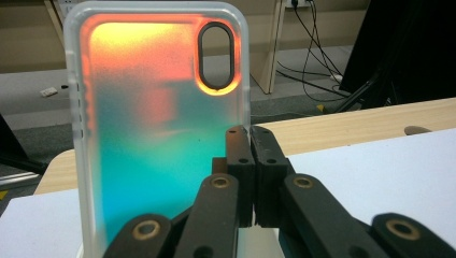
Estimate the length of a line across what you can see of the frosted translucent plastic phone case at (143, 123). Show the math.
Physical size ≈ 9.2 cm
Endpoints: (73, 130), (248, 115)
Size in pixels = √((248 − 73)² + (130 − 115)²) = 176 px
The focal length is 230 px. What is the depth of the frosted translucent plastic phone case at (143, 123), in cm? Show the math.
Depth = focal length × physical size ÷ size in pixels = 230 × 9.2 ÷ 176 = 12.0 cm
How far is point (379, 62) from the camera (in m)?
1.177
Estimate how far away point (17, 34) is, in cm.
105.3
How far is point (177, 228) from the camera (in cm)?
6.2
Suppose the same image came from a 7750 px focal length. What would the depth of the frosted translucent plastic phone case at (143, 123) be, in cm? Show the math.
Depth = focal length × physical size ÷ size in pixels = 7750 × 9.2 ÷ 176 = 405.1 cm
